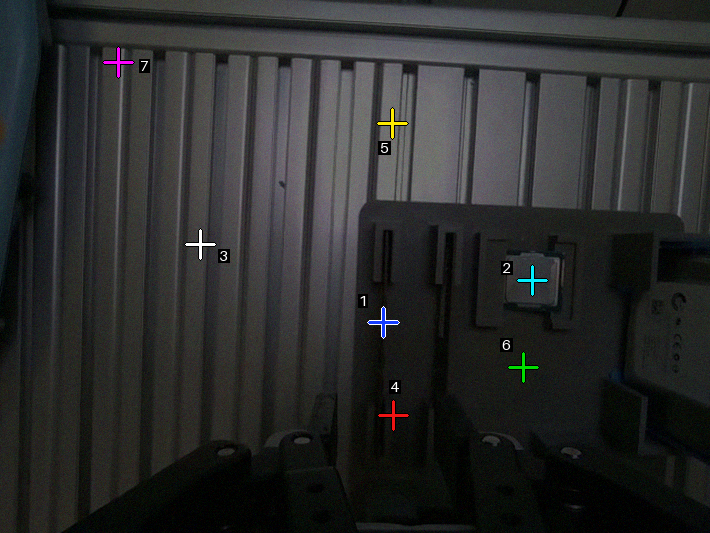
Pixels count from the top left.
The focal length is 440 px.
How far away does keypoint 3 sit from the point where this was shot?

Looks like 280 mm.

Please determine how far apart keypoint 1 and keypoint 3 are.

Roughly 127 mm.

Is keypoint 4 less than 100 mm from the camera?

No.

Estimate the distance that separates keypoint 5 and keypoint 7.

Roughly 177 mm.

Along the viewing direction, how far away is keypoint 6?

Roughly 278 mm from the viewpoint.

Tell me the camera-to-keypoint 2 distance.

Roughly 266 mm from the viewpoint.

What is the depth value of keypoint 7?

Looks like 274 mm.

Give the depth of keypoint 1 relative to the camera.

Keypoint 1 sits about 274 mm away.

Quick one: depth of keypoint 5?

278 mm from the camera.

